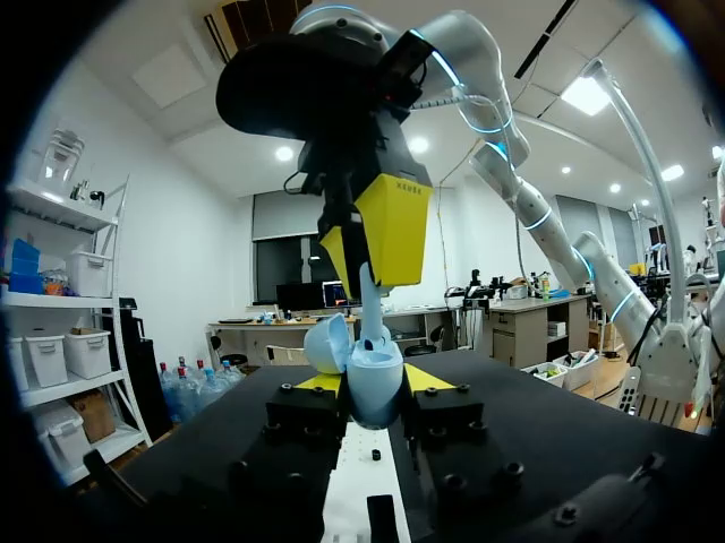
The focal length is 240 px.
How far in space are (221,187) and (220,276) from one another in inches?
46.00

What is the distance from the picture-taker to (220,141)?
5.383ft

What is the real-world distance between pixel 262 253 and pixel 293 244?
1.610 ft

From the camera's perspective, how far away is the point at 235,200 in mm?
2922

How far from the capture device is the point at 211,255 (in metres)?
2.355

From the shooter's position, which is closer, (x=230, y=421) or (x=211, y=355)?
(x=230, y=421)

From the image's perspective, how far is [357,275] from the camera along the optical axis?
0.109 m

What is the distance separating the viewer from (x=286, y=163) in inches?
92.17

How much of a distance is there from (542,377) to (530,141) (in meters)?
2.407

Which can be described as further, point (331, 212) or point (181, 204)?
point (181, 204)

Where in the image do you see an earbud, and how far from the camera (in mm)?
(368, 295), 91 mm

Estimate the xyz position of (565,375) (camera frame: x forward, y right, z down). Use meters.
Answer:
(1.170, 1.360, 0.701)

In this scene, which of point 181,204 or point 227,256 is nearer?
point 181,204

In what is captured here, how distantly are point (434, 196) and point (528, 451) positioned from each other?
3362 millimetres

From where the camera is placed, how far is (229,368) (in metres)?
1.515

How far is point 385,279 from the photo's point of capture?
8.3cm

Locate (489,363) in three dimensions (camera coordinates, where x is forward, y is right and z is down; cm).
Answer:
(53.3, 29.8, 22.5)

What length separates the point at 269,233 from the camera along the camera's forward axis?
3060mm
